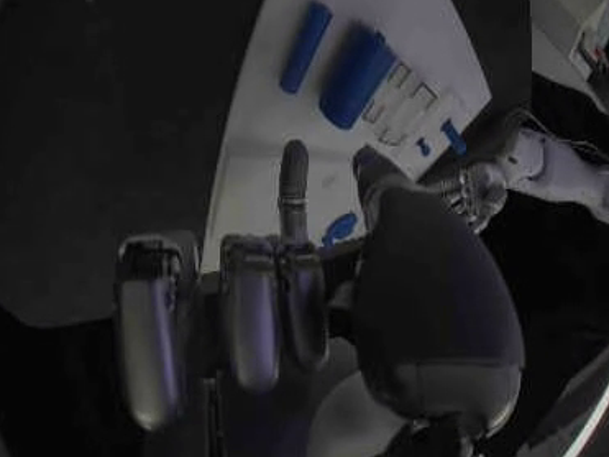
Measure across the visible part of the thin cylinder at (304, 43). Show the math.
Physical span: about 5.0 cm
Endpoints: (284, 89), (323, 5)
Span in pixels = sqrt((323 - 284)^2 + (89 - 5)^2) = 93 px
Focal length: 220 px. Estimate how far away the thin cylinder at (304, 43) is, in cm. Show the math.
Distance = focal length * physical span / span in pixels = 220 * 5.0 / 93 = 11.8 cm
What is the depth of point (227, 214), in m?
0.198
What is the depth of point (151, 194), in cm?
15.6
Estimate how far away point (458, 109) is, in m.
0.286
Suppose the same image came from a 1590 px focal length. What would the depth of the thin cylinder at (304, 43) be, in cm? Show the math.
Distance = focal length * physical span / span in pixels = 1590 * 5.0 / 93 = 85.5 cm
